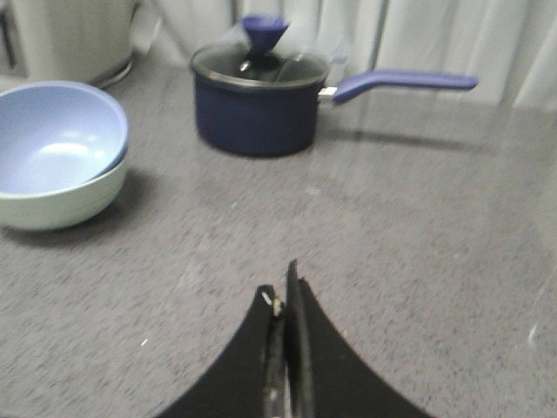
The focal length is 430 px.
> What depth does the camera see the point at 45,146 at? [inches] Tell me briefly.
Roughly 16.5 in.
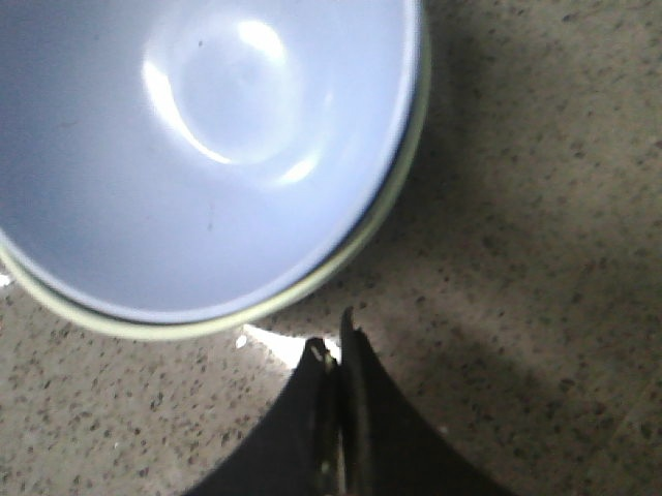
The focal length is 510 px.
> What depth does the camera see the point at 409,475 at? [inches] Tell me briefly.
Roughly 2.5 in.
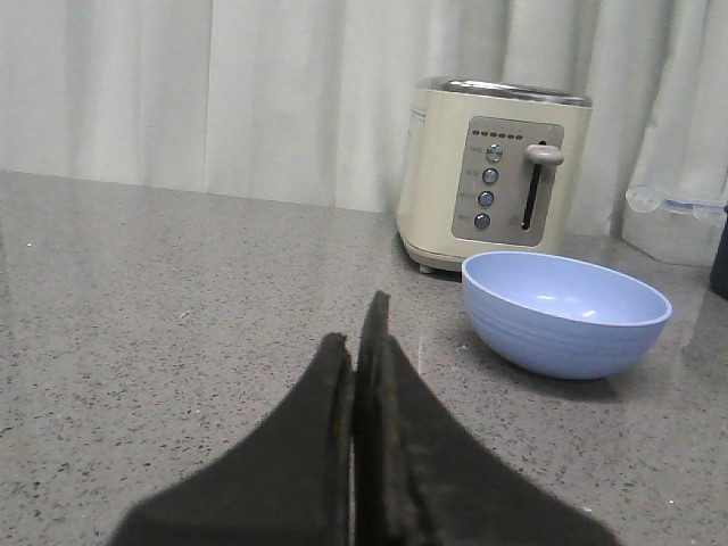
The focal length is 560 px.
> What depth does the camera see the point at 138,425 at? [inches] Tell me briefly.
Roughly 10.8 in.
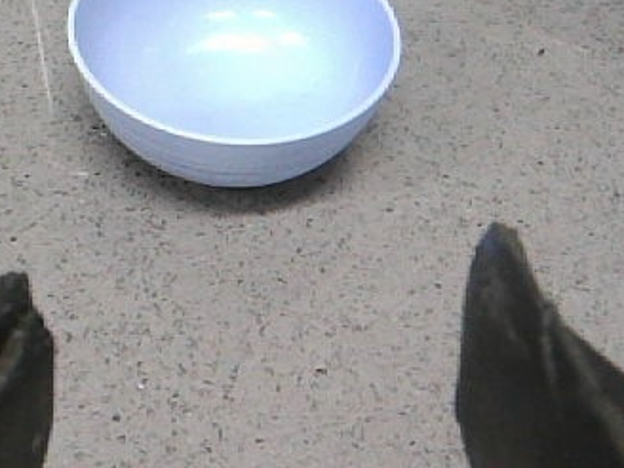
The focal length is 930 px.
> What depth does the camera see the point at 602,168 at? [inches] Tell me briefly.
Roughly 16.5 in.
